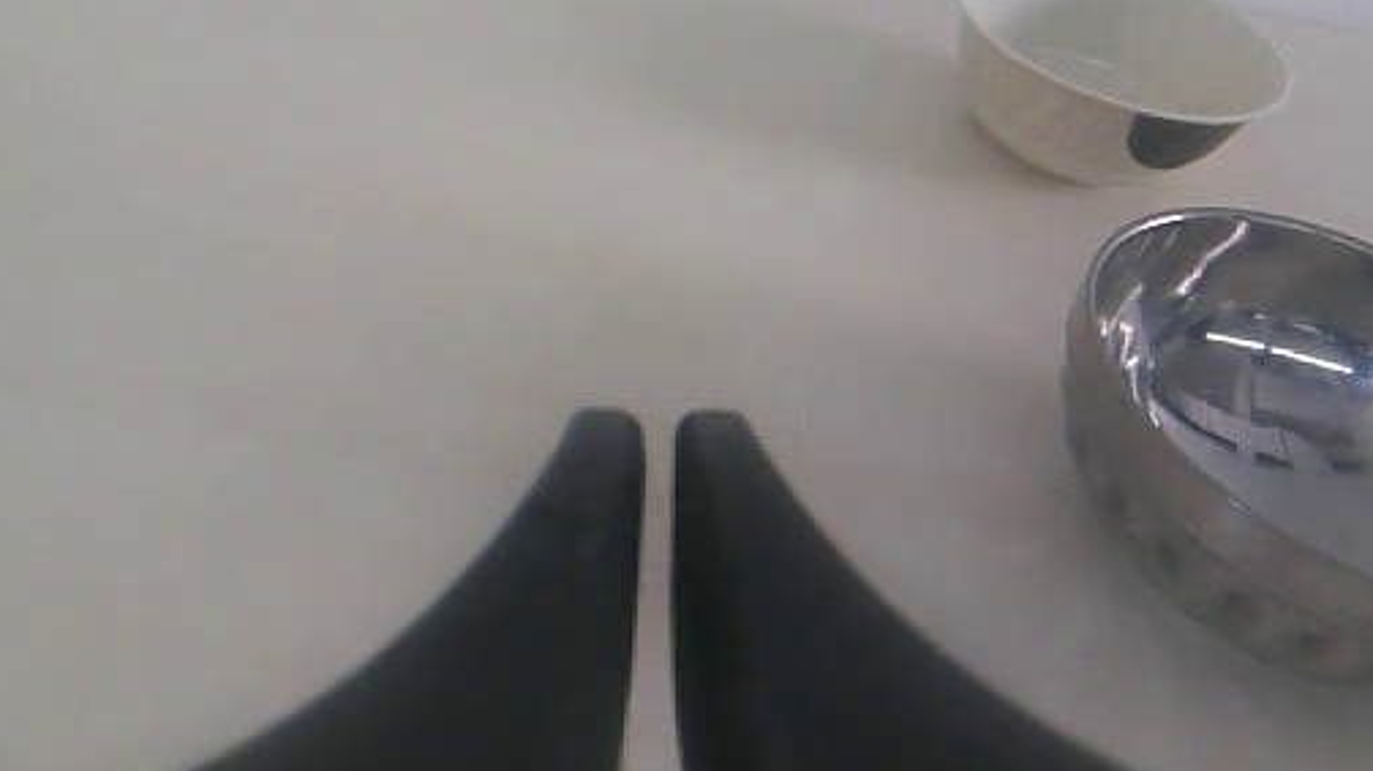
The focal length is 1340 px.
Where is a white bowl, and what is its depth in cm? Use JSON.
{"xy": [1104, 39], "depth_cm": 54.5}
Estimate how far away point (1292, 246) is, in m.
0.388
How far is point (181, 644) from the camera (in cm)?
29.0
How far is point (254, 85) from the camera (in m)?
0.463
